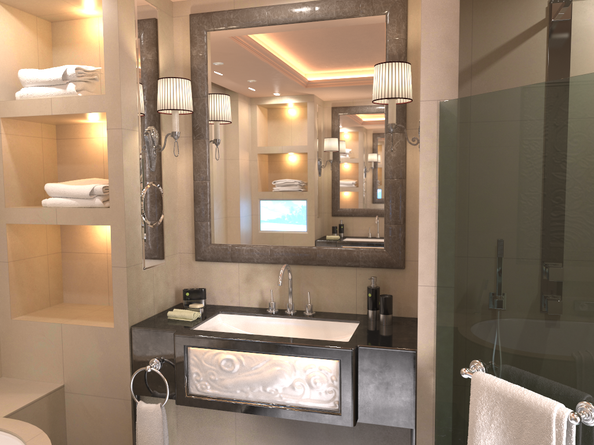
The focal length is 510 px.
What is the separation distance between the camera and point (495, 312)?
145 inches

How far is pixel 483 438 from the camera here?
1.48 meters

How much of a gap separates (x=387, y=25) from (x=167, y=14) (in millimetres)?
1158

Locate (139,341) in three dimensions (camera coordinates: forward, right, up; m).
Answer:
(2.41, -0.74, -0.56)

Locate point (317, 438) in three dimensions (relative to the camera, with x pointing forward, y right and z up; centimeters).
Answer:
(265, 11, -111)

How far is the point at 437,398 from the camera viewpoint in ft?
10.9

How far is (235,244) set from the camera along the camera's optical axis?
2.75m

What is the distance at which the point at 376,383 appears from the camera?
211cm

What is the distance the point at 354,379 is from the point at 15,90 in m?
2.18

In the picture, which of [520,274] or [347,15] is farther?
[520,274]

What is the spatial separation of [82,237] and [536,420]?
2442mm

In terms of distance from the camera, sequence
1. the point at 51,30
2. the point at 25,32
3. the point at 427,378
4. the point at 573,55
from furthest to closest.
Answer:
the point at 51,30 → the point at 25,32 → the point at 573,55 → the point at 427,378

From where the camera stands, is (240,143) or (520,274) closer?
(240,143)

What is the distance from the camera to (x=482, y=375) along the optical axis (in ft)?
4.99

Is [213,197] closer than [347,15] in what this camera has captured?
No

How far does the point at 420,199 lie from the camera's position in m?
1.77

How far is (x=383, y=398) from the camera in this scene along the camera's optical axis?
2.11 meters

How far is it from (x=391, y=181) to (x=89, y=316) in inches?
66.1

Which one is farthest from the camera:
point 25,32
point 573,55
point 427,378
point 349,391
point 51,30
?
point 51,30

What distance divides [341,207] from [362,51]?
767 millimetres

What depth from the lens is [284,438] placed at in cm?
270

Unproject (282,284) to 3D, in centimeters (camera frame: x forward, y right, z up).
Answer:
(272, -8, -33)

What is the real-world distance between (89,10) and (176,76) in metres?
0.53
